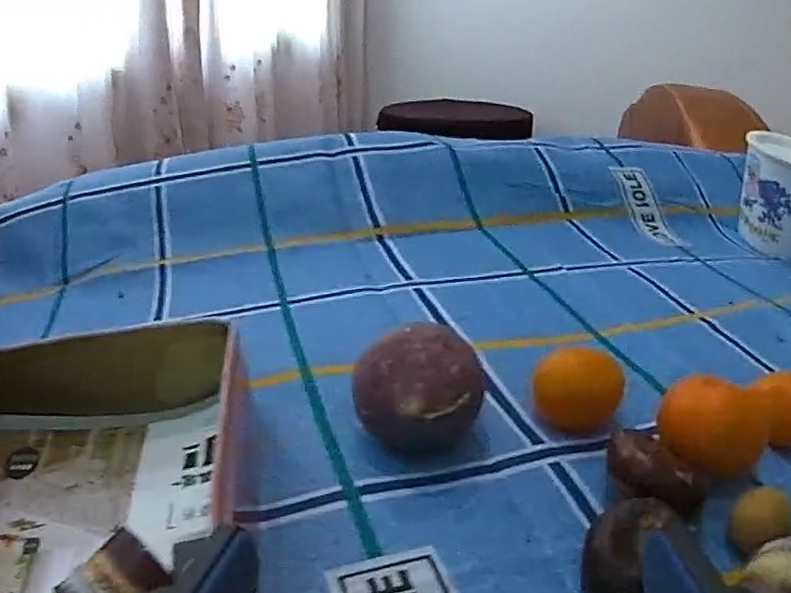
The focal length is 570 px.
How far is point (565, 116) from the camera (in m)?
2.314
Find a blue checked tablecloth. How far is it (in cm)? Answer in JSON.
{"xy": [465, 230], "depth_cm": 41.0}
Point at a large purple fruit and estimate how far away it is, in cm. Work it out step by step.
Position in the image: (419, 384)
Opposite edges: (362, 425), (478, 358)
Apparent span = √((478 − 362)² + (425 − 358)²) = 134 px
Physical span ≈ 5.0 cm
Distance from the camera = focal length × physical span / apparent span = 570 × 5.0 / 134 = 21.3 cm
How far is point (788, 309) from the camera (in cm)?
34.1
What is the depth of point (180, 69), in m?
1.178
